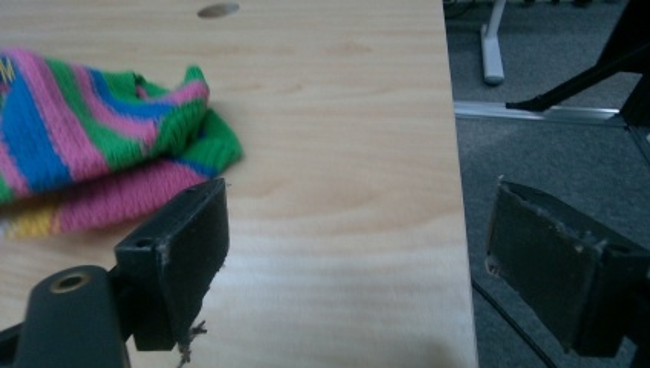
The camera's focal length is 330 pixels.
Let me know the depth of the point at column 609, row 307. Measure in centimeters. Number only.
6.1

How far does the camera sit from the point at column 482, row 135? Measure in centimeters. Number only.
110.4

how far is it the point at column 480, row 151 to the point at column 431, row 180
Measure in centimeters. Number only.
99.3

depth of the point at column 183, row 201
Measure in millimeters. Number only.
83

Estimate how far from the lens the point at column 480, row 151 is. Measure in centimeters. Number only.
105.7

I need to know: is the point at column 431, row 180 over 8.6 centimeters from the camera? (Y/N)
Y

